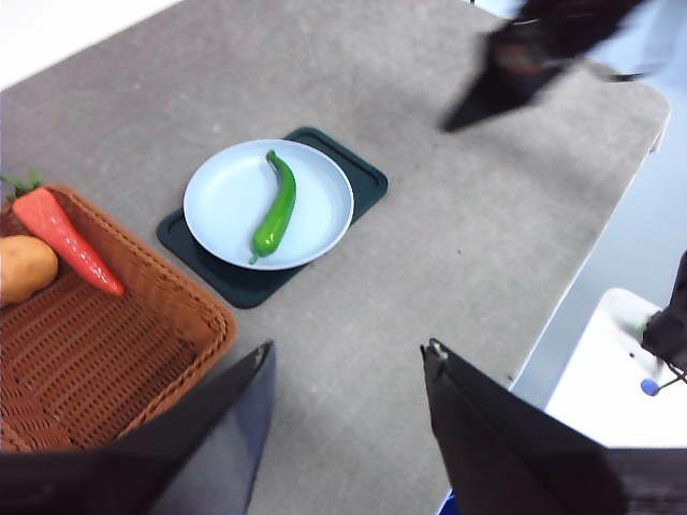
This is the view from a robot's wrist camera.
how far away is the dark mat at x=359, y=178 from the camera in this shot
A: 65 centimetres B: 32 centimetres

A

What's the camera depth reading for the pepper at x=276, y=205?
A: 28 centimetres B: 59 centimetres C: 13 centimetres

B

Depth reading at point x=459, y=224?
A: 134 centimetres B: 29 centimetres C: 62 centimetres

C

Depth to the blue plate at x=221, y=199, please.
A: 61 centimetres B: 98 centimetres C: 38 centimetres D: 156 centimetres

A

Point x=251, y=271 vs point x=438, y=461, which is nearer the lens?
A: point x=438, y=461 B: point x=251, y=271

A

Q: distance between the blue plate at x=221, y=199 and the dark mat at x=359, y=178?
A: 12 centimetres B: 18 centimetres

B

